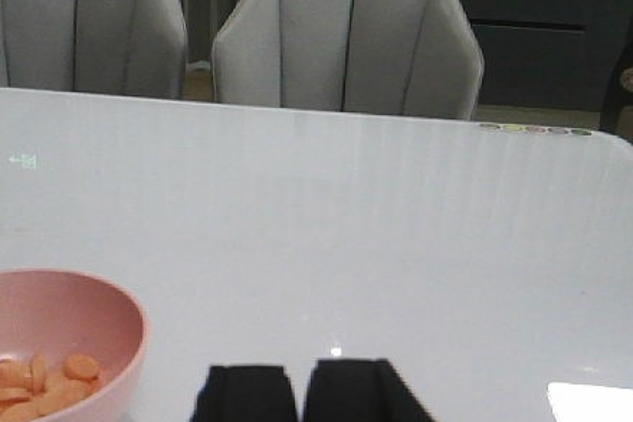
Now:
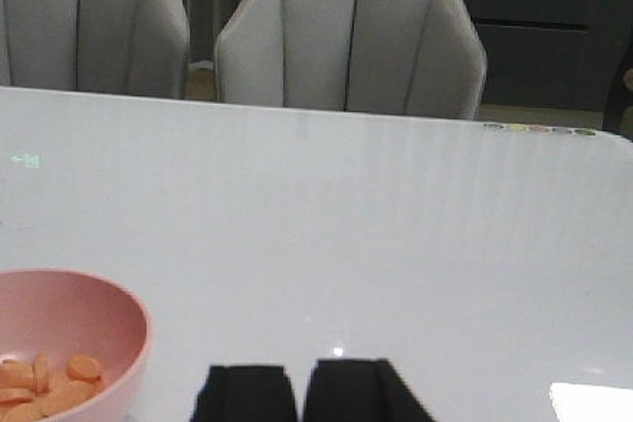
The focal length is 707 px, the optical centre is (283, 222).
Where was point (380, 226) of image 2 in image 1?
[377, 226]
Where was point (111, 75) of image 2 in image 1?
[109, 76]
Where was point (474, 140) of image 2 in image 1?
[471, 140]
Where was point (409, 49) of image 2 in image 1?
[406, 50]
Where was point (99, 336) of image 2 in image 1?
[97, 335]
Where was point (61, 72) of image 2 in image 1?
[58, 72]
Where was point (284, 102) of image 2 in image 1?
[281, 103]
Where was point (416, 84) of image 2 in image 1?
[413, 84]
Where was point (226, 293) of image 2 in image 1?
[223, 292]
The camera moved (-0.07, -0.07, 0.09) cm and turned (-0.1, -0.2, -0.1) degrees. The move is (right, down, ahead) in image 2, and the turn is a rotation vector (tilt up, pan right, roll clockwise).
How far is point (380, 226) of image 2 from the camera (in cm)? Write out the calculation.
In image 1: (377, 226)
Lens distortion: small
Without the rotation = (377, 226) rotated by (0.1, 0.2, 0.1) degrees = (380, 225)
Disparity in y = 225 - 226 = -1 px, too small to triangulate
Depth ≈ 61.3 cm
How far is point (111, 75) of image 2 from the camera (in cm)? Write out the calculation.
In image 1: (109, 76)
Lens distortion: small
Without the rotation = (109, 76) rotated by (0.1, 0.2, 0.1) degrees = (112, 75)
Disparity in x = 112 - 111 = 1 px, too small to triangulate
Depth ≈ 138.2 cm
